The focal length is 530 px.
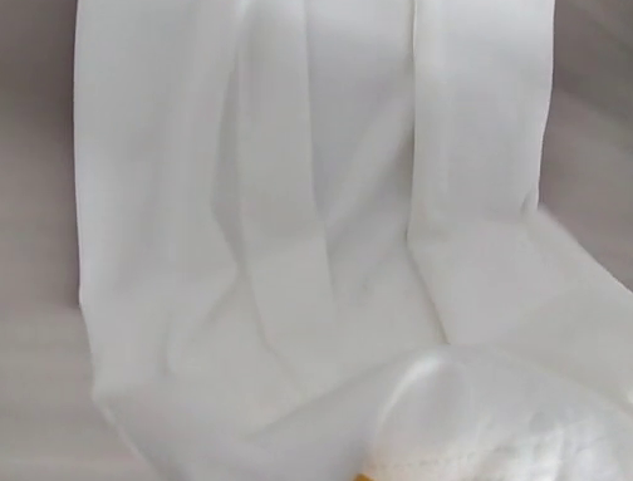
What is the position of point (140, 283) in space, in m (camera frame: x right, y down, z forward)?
(-0.074, 0.018, 0.215)

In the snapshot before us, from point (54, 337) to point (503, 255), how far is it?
0.779ft

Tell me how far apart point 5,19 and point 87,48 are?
3.9 centimetres

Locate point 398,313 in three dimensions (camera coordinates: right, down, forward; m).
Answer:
(0.042, 0.037, 0.268)

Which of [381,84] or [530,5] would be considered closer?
[381,84]

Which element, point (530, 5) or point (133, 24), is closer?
point (133, 24)

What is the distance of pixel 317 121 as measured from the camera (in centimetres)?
24.8

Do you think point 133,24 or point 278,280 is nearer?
point 133,24

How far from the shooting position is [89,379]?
0.208 meters

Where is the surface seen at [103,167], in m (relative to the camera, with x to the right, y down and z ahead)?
(-0.086, -0.030, 0.202)

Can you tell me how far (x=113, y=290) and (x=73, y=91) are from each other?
8.5 cm

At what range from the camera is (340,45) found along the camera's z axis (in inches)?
9.81

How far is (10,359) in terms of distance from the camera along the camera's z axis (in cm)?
18.9

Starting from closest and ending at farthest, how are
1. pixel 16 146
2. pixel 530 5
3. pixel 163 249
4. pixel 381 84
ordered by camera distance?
pixel 16 146 < pixel 163 249 < pixel 381 84 < pixel 530 5

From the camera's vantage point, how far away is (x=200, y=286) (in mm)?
227

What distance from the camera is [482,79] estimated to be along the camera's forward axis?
0.301 m

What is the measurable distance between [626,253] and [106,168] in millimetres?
433

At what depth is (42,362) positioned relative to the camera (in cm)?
19.6

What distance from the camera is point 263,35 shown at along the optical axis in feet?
0.750

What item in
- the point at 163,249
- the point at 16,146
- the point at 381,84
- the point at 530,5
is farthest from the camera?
the point at 530,5

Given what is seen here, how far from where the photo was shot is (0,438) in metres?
0.188

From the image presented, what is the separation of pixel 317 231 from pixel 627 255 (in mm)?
336

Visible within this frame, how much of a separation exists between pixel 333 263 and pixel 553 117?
0.675 ft
